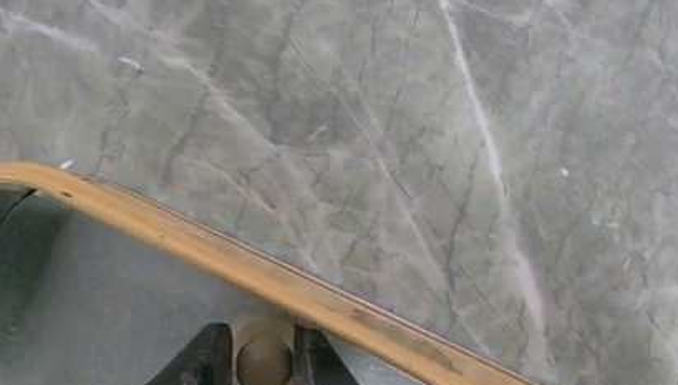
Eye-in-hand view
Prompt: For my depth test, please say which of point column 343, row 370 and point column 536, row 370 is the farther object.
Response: point column 536, row 370

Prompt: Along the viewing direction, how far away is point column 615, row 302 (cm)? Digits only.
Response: 18.1

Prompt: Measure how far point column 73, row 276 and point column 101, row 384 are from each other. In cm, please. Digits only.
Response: 2.6

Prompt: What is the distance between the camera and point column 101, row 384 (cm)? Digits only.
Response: 15.9

